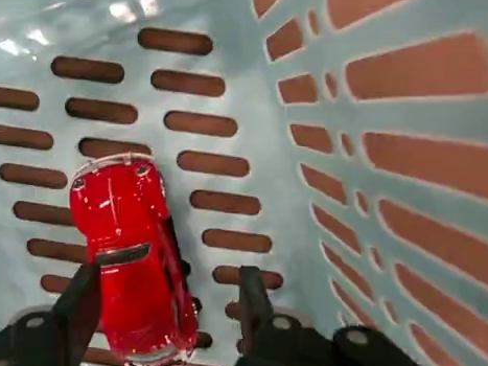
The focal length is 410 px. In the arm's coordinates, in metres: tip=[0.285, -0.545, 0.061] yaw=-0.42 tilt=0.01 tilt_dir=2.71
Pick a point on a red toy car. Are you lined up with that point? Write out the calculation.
Red toy car: at (131, 262)
Spot straight below the gripper: (177, 248)
Error right in the picture ≈ -0.020 m
Error up in the picture ≈ -0.001 m
Picture right, in the arm's axes = (cos(yaw), sin(yaw)) = (cos(-0.42), sin(-0.42)) = (0.913, -0.408)
Picture up, in the arm's axes = (-sin(yaw), cos(yaw)) = (0.408, 0.913)
Move = error right × picture right + error up × picture up = -0.020 × (0.913, -0.408) + (-0.001) × (0.408, 0.913) = (-0.019, 0.007) m
New position = tip + move = (0.285, -0.545) + (-0.019, 0.007) = (0.266, -0.538) m
Distance to move = √((-0.019)² + 0.007²) = 0.02025 m
Lined up (within 0.02 m)? 0.02025 ≥ 0.02, so no
